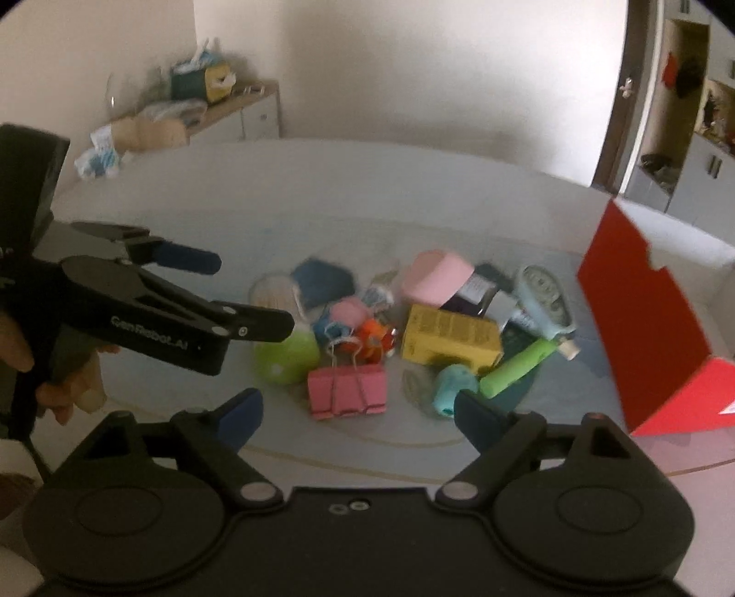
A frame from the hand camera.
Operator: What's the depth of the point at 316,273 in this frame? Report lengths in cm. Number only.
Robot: 32.0
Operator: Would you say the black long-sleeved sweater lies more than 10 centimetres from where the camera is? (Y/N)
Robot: can't see any black long-sleeved sweater
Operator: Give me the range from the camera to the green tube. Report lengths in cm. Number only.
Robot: 23.3
